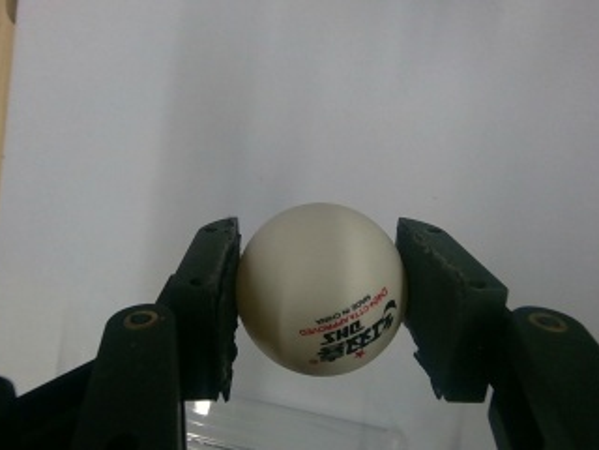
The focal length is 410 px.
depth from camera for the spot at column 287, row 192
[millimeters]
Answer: roughly 311 millimeters
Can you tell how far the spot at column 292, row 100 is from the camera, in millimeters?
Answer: roughly 308 millimeters
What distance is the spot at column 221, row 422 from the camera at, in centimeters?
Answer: roughly 32.5 centimeters
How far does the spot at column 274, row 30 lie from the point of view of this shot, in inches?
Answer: roughly 12.2 inches
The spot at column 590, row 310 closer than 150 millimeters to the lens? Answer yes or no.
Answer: no
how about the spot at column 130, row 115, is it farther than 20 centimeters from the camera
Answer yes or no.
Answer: yes
